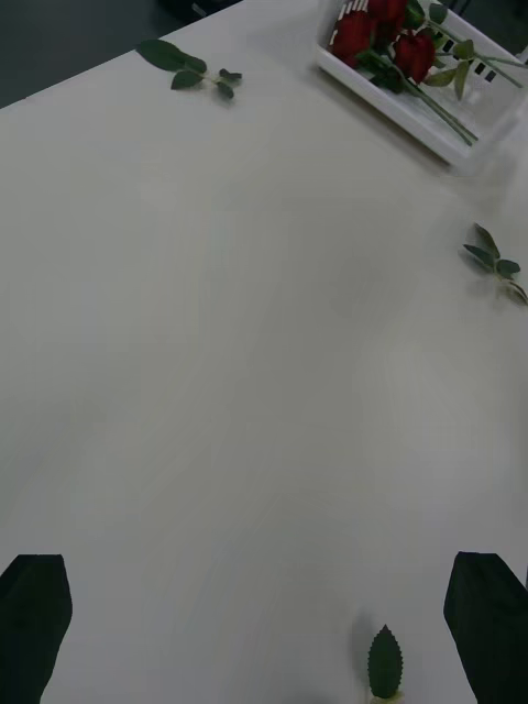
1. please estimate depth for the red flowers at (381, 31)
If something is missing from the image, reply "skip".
75.9cm
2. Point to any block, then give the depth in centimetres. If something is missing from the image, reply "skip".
skip
